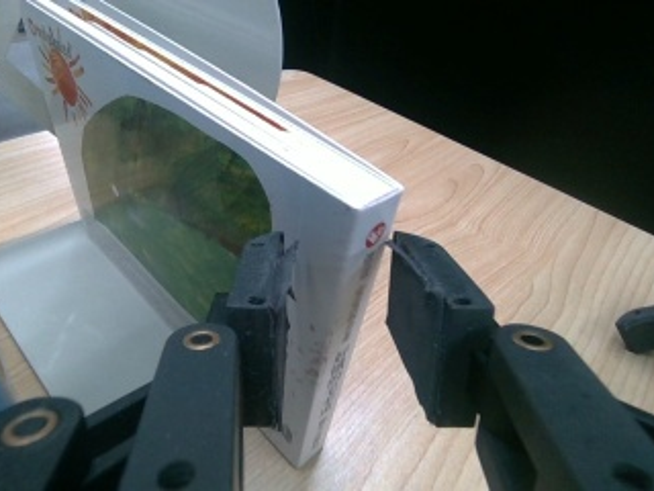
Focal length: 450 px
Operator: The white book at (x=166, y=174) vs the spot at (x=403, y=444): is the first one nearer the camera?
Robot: Yes
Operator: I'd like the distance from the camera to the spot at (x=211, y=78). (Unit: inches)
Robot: ~5 in
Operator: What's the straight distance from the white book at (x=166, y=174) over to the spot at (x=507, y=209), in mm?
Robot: ~275 mm
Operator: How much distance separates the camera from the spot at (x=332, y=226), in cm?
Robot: ~9 cm
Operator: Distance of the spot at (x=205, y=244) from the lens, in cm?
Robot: ~15 cm
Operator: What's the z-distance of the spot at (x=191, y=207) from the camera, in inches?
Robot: ~6 in
